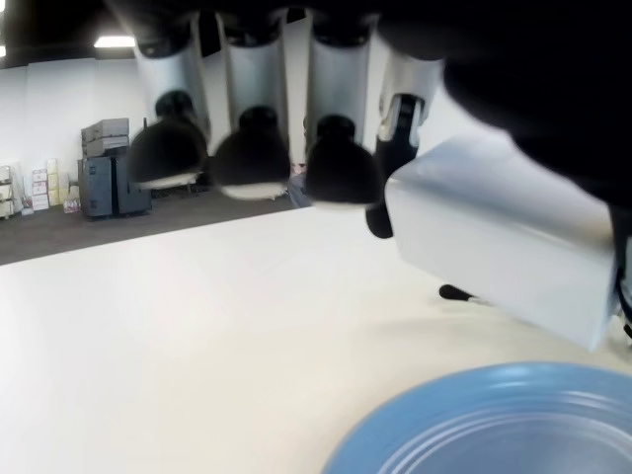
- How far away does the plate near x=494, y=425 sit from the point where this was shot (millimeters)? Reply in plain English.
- From the viewpoint of this photo, the plate near x=494, y=425 is 167 mm away.
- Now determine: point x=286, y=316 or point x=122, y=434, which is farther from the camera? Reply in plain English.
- In terms of distance to the camera, between point x=286, y=316 and point x=122, y=434 the larger belongs to point x=286, y=316.
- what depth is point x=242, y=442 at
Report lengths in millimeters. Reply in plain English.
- Relative to the camera, point x=242, y=442 sits at a depth of 171 mm.
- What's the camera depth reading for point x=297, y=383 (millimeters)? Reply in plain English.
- Point x=297, y=383 is at a depth of 223 mm.
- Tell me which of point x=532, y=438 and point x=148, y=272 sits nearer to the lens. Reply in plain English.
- The nearer to the camera, of point x=532, y=438 and point x=148, y=272, is point x=532, y=438.
